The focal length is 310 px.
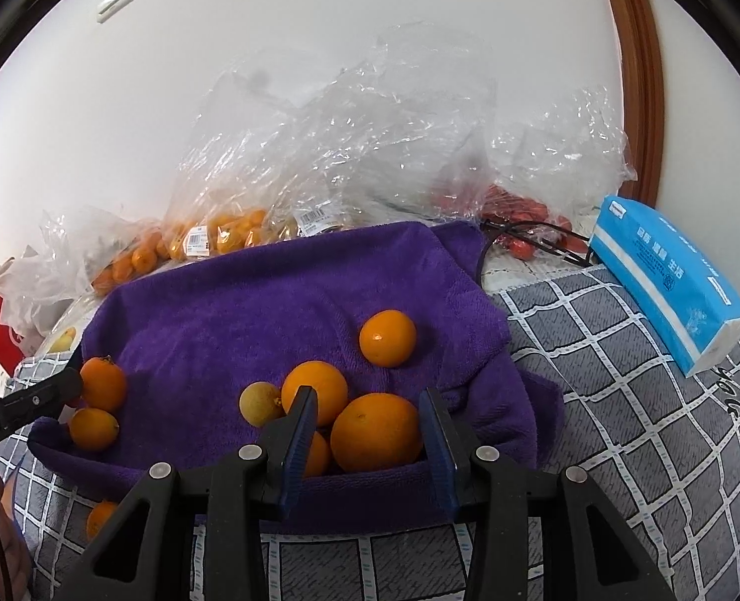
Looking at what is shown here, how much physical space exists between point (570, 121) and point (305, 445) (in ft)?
1.316

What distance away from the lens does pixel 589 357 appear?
6.18 inches

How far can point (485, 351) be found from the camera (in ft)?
0.439

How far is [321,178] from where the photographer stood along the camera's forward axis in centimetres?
27.8

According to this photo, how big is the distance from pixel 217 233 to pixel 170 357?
6.55 inches

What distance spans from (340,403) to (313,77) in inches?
14.84

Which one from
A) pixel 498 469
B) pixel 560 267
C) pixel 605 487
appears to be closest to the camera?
pixel 498 469

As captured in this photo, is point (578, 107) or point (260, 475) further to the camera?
point (578, 107)

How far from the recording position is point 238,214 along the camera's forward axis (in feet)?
1.087

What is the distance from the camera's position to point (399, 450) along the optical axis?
4.32 inches

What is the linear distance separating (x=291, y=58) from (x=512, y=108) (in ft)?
0.966

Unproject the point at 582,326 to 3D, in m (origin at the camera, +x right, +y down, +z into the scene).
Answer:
(0.147, 0.016, 0.174)

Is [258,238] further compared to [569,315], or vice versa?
[258,238]

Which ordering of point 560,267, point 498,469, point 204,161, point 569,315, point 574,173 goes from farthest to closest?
point 204,161, point 574,173, point 560,267, point 569,315, point 498,469

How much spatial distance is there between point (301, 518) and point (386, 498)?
3.7 cm

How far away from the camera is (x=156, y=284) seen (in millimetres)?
253

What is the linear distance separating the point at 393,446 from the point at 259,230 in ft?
0.934

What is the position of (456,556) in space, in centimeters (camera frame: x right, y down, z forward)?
(3.6, 10.3, 8.8)

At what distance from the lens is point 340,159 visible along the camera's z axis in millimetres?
264

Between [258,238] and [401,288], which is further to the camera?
[258,238]

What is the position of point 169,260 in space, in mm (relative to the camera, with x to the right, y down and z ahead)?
(-286, -61, 371)

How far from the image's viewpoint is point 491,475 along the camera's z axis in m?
0.062

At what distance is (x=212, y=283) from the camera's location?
0.260m
